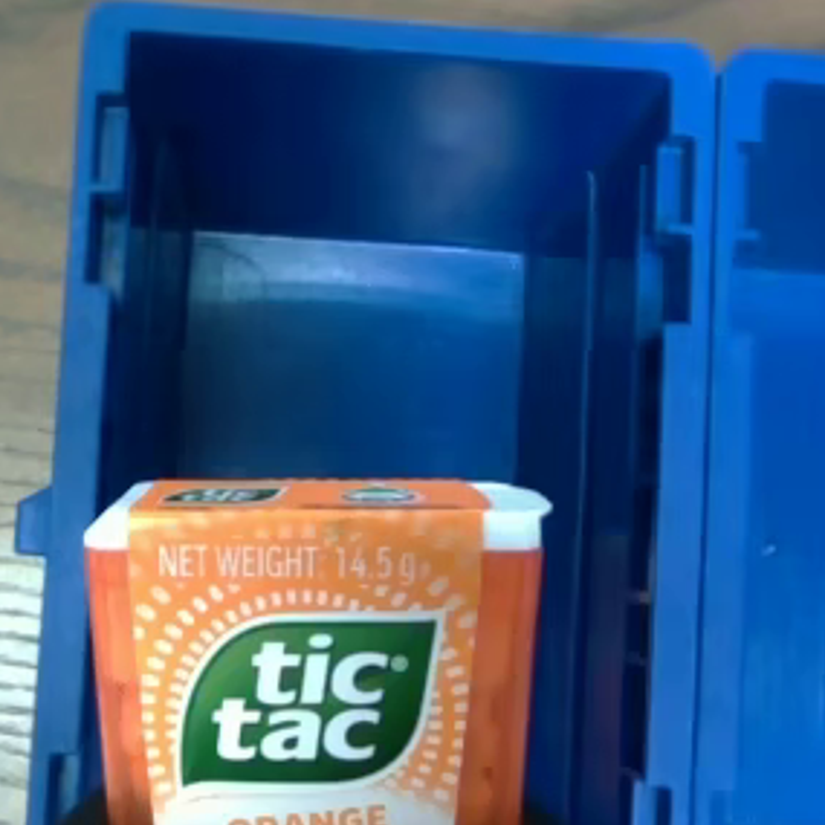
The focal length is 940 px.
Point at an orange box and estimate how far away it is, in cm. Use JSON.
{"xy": [311, 603], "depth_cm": 7.3}
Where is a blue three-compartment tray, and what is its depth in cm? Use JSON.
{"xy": [800, 302], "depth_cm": 22.5}
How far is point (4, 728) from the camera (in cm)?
22.0
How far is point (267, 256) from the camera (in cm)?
22.3
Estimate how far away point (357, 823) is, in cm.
7.6
